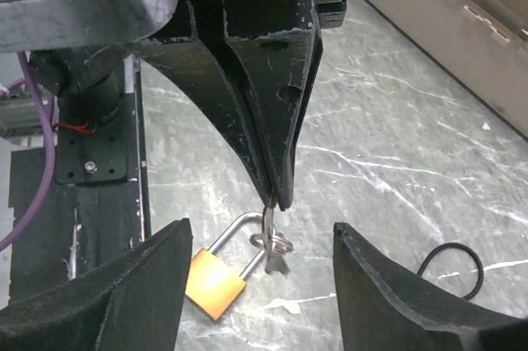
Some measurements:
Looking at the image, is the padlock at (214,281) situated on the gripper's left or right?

Left.

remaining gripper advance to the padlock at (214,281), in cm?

10.5 cm.

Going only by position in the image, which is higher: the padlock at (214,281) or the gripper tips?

The gripper tips.

